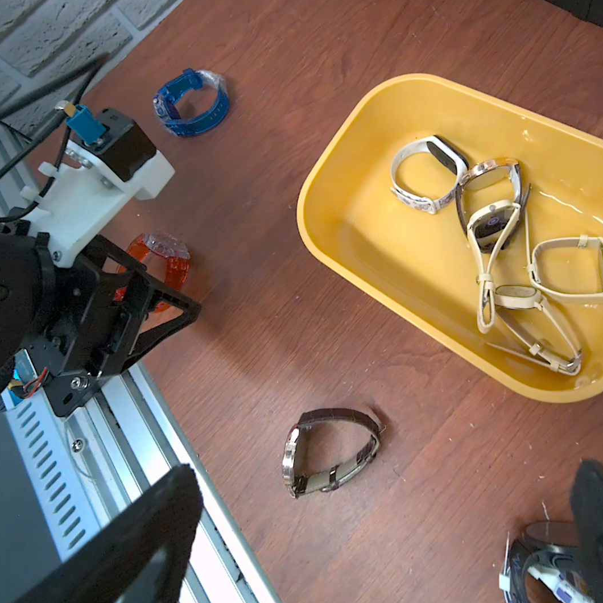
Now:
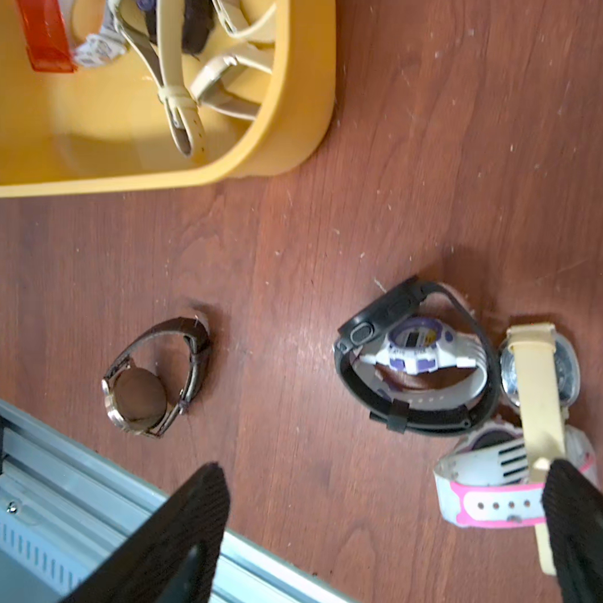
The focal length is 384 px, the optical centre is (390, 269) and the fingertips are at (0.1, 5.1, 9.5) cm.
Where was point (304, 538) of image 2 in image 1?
out of view
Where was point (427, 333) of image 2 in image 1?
[580, 579]
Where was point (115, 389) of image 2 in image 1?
[294, 440]
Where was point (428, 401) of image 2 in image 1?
out of view
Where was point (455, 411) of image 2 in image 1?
out of view
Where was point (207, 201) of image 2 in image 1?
[434, 348]
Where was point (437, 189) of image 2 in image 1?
out of view
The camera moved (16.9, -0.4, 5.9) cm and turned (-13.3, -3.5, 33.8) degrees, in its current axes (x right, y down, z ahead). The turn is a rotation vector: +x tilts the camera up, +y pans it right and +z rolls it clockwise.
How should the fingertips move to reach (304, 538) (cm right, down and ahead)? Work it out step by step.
Match in image 1: out of view, so can't triangulate
Estimated depth ≈ 23.3 cm
Right of the camera ≈ -5.2 cm
Down from the camera ≈ 15.3 cm
Offset = (right, down, depth) - fingertips = (-5.2, 15.3, 23.3) - (0.1, 5.1, 9.5) = (-5.3, 10.2, 13.8) cm
Is that point where the fingertips would close? no
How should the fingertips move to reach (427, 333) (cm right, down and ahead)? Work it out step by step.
Match in image 1: (580, 579)
Lens distortion: small
Without the rotation = (580, 579) rotated by (13.3, 3.5, -33.8) degrees = (695, 322)
Disparity in x = 695 - 427 = 268 px
Pixels from centre = 695 - 390 = 305 px
Depth = (focal length * move right - pixels from centre * move ahead) / disparity = (384 * 16.9 - 305 * 5.9) / 268 = (6489.6 - 1799.5) / 268 = 4690.1 / 268 = 17.5 cm
Right of the camera ≈ 1.7 cm
Down from the camera ≈ 2.7 cm
Offset = (right, down, depth) - fingertips = (1.7, 2.7, 17.5) - (0.1, 5.1, 9.5) = (1.6, -2.4, 8.0) cm
Is that point where the fingertips would close? no
